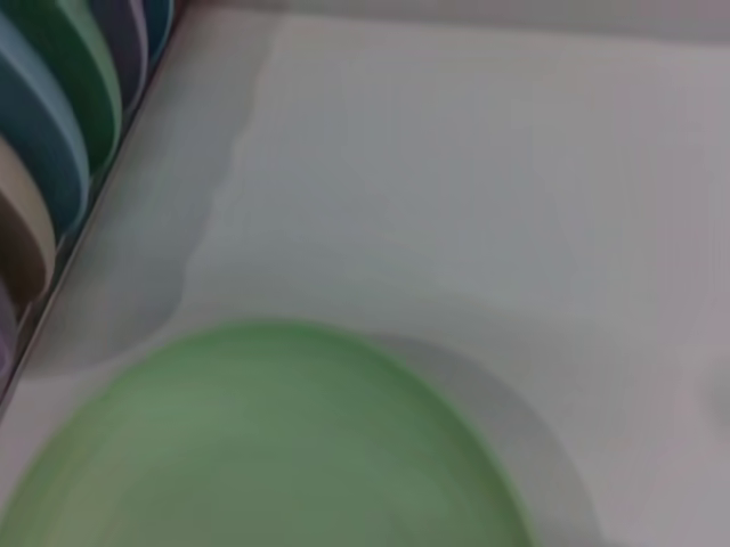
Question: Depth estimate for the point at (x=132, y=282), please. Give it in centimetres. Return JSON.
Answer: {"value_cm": 33.5}

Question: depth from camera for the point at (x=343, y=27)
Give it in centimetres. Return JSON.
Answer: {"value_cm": 39.4}

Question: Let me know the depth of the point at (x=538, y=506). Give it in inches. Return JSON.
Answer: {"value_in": 10.4}

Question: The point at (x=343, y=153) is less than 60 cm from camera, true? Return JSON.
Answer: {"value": true}

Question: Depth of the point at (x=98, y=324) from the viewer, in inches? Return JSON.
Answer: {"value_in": 12.9}

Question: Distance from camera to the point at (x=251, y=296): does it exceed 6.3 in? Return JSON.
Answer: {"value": true}

